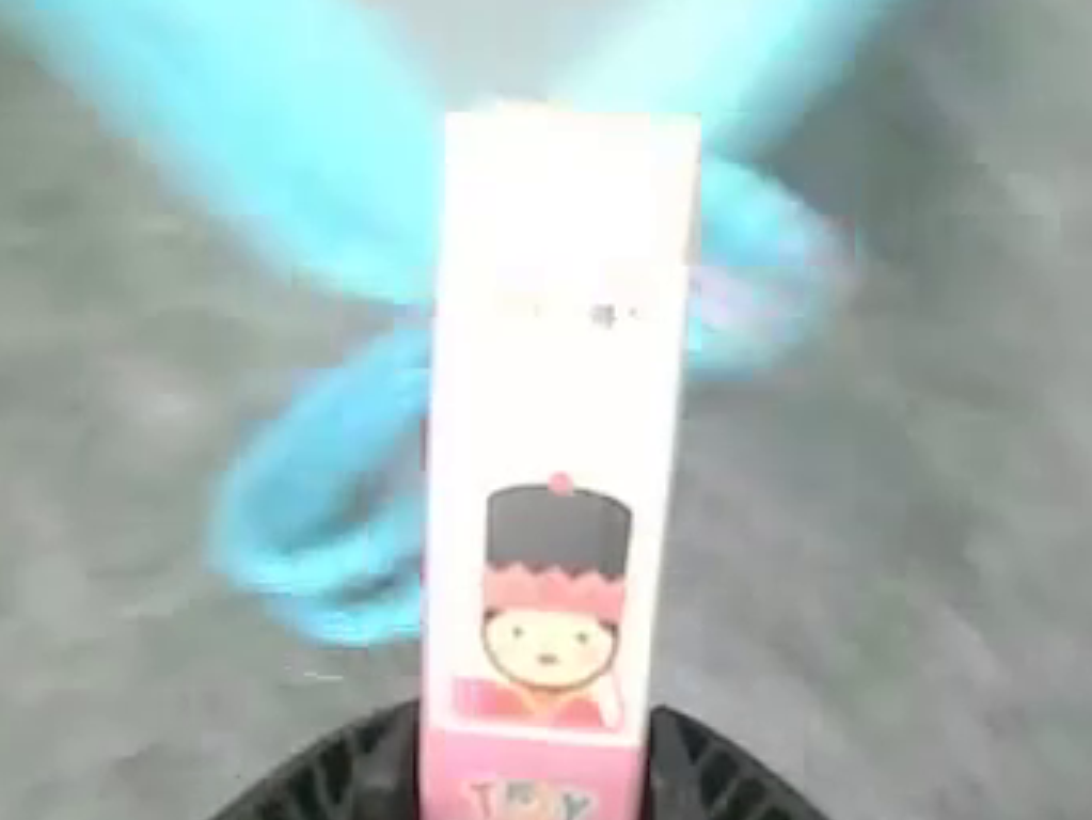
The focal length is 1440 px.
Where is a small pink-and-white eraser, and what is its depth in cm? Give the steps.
Pixel: (558, 462)
Opposite edges: (428, 509), (665, 523)
Span in pixels = sqrt((665 - 428)^2 + (523 - 509)^2) = 237 px
Physical span: about 1.9 cm
Distance = focal length * physical span / span in pixels = 1440 * 1.9 / 237 = 11.5 cm
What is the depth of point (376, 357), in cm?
21.4
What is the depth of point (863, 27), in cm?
21.2
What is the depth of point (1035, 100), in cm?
21.7
